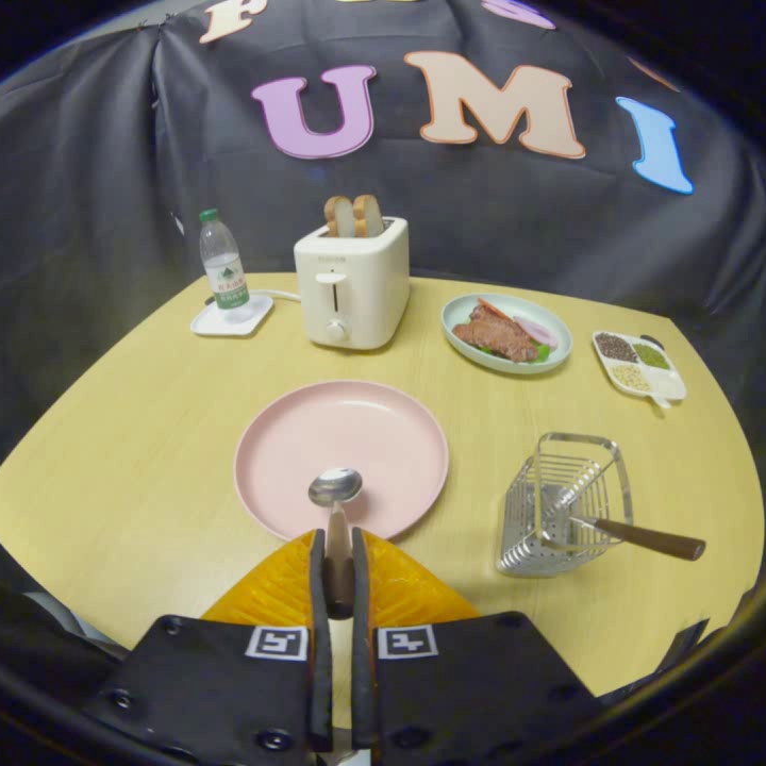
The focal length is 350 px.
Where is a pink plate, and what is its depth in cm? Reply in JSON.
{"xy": [342, 423], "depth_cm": 38.1}
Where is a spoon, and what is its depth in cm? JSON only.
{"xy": [337, 485], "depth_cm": 25.7}
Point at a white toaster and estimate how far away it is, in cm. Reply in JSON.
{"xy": [351, 267], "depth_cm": 38.6}
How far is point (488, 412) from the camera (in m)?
0.381
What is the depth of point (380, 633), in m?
0.065
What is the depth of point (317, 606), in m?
0.082
